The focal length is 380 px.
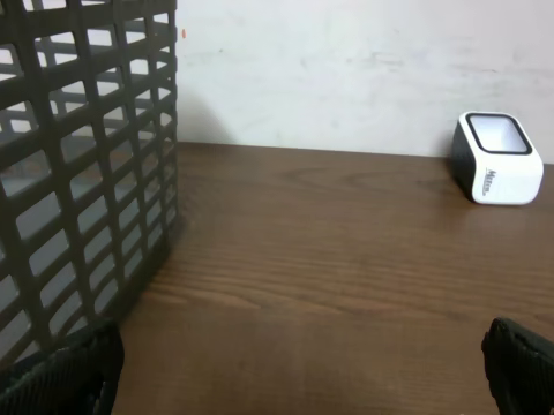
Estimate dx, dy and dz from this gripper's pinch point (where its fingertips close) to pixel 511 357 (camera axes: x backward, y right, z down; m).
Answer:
(0.018, 0.045, -0.001)

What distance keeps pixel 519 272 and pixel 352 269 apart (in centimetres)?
17.0

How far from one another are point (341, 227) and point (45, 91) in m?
0.316

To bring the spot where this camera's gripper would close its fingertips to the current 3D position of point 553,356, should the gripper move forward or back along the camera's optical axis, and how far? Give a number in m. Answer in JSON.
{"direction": "back", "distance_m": 0.027}

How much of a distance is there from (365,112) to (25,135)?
0.475 metres

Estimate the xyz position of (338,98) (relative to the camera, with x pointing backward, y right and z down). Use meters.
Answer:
(-0.553, 0.092, -0.162)

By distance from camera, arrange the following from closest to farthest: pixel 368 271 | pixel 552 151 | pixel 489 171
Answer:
pixel 368 271 → pixel 489 171 → pixel 552 151

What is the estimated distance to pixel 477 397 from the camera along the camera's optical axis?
0.253 meters

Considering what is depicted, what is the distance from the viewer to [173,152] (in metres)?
0.331

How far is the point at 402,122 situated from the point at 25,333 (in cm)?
52.4

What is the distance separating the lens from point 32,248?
183 mm

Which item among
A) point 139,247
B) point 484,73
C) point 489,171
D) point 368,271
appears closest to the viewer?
point 139,247

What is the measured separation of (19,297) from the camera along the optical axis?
18.1cm

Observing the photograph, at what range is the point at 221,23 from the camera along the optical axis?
51.7cm

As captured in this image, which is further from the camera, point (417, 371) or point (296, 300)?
point (296, 300)

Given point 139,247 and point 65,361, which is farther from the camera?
point 139,247

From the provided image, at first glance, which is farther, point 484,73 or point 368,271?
point 484,73

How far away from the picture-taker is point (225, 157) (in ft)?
1.907

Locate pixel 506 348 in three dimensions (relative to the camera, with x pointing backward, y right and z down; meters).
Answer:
(-0.080, 0.051, 0.032)

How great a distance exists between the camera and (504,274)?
35.7 centimetres

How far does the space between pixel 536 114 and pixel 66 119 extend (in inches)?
24.07

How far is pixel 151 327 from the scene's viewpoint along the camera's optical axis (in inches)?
12.07

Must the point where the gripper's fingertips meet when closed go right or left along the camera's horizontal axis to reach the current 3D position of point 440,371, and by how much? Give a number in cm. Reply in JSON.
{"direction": "right", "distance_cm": 11.6}

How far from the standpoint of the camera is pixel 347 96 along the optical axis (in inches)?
21.68

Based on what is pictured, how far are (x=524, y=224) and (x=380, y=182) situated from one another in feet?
0.605

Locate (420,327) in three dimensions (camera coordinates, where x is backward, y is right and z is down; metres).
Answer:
(-0.305, 0.120, 0.101)

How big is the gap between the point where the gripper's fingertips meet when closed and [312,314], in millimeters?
231
